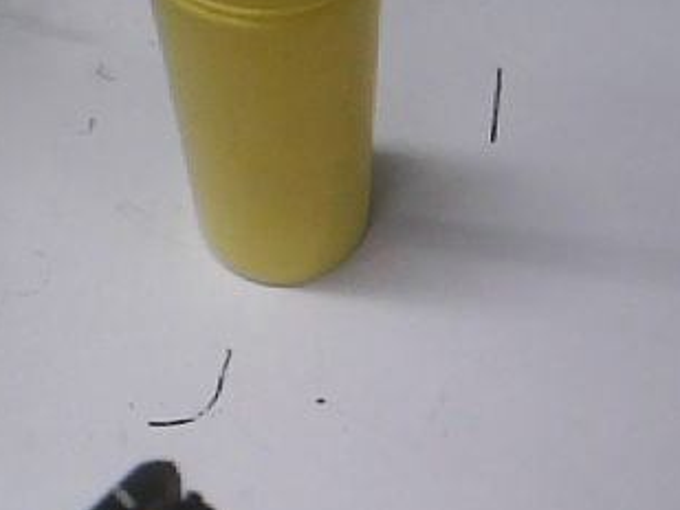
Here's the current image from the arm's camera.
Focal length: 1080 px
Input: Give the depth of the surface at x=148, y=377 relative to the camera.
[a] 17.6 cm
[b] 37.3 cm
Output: [b] 37.3 cm
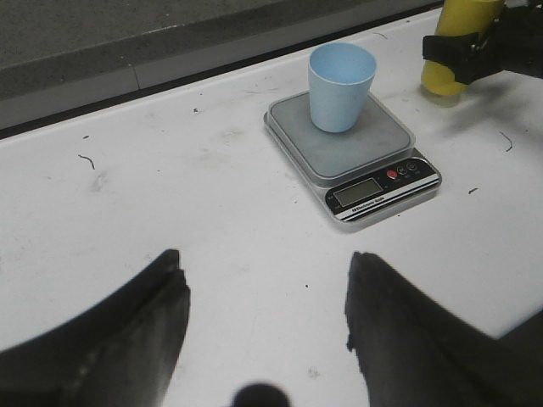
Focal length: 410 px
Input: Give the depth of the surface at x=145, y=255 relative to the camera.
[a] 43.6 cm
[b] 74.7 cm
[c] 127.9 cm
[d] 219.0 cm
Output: [a] 43.6 cm
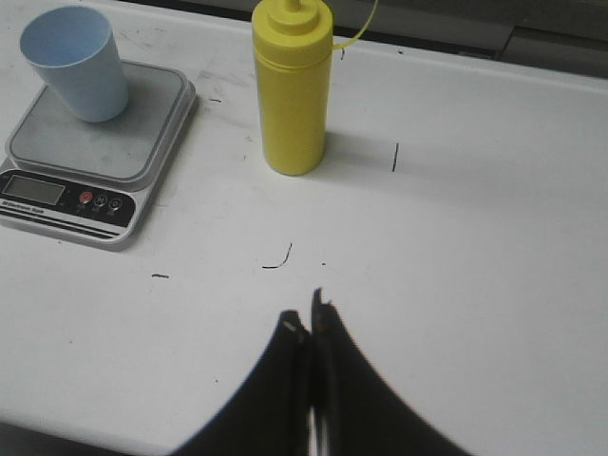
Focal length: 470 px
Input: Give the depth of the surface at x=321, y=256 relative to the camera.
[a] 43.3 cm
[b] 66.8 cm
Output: [a] 43.3 cm
